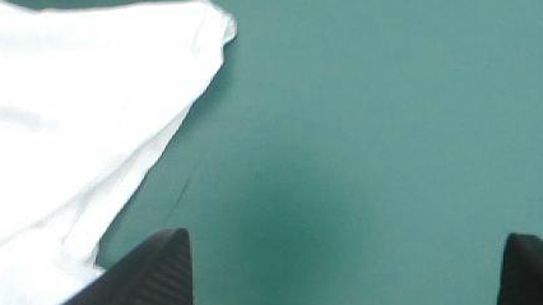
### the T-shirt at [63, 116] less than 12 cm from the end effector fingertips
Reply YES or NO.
NO

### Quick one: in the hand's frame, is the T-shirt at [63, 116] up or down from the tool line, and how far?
4.1 cm down

